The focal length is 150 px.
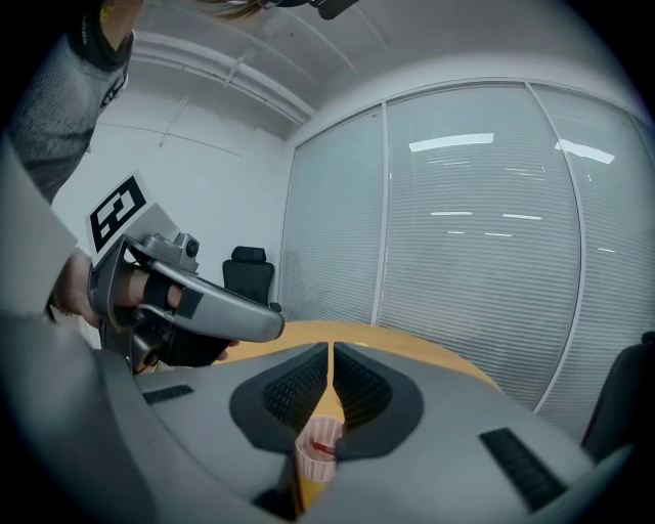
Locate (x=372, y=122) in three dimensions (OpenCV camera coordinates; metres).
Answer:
(0.332, -1.089, 0.931)

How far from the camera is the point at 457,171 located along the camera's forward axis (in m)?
0.600

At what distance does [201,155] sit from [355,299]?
1.996 meters

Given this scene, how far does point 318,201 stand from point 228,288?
3.956 feet

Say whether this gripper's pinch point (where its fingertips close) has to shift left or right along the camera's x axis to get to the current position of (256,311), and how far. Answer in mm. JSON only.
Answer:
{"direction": "left", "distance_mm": 45}

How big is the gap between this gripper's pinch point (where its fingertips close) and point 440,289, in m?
0.805

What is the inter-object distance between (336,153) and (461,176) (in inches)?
38.31

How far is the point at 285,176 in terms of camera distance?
164.5 cm

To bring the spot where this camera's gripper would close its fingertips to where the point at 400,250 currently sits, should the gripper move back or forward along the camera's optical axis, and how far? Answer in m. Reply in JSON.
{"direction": "forward", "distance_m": 0.716}

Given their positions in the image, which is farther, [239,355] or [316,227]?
[316,227]

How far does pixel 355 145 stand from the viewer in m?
1.029

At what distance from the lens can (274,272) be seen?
1678 millimetres

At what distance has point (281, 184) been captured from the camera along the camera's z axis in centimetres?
167.7

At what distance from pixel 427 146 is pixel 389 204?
1.414 feet

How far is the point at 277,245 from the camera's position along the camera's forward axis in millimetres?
1664

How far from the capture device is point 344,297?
1.068 m

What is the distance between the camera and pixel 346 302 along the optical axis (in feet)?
3.463

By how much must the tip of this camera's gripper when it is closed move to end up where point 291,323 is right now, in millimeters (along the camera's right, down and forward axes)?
(-197, 277, 682)

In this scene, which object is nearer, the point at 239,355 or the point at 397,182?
the point at 239,355

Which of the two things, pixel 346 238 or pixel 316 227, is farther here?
pixel 316 227

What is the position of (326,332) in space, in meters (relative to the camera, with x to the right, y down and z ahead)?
(-0.011, 0.350, 0.741)

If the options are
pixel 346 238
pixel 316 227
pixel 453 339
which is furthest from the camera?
pixel 316 227

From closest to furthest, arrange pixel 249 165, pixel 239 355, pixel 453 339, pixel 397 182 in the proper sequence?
pixel 239 355 < pixel 453 339 < pixel 397 182 < pixel 249 165

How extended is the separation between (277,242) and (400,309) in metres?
1.389

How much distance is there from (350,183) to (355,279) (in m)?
0.699

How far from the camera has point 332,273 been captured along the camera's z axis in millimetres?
1148

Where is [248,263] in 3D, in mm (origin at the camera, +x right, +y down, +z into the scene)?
(-837, 9, 1493)
